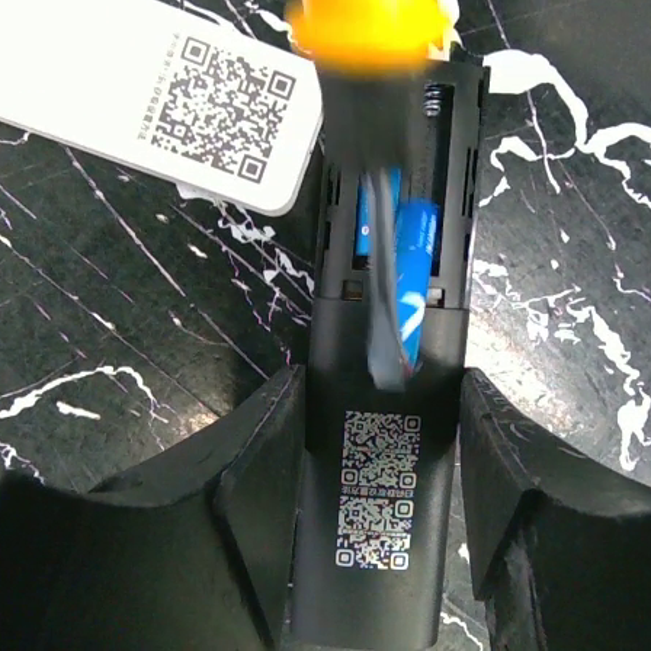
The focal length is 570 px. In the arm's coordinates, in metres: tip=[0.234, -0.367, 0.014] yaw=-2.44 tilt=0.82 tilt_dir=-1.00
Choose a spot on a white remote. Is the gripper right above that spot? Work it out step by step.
White remote: pixel (34, 44)
Going straight down, the gripper lands at: (379, 381)
Offset right in the picture ≈ -0.086 m
Offset up in the picture ≈ 0.084 m
Picture right, in the arm's axes = (cos(yaw), sin(yaw)) = (cos(-2.44), sin(-2.44)) = (-0.764, -0.645)
Picture up, in the arm's axes = (-sin(yaw), cos(yaw)) = (0.645, -0.764)
Move = offset right * picture right + offset up * picture up = -0.086 * (-0.764, -0.645) + 0.084 * (0.645, -0.764) = (0.120, -0.009) m
Goal = tip + move = (0.234, -0.367) + (0.120, -0.009) = (0.354, -0.376) m
Distance to move = sqrt(0.120^2 + (-0.009)^2) = 0.120 m
Lined up (within 0.02 m)? 0.120 >= 0.02, so no
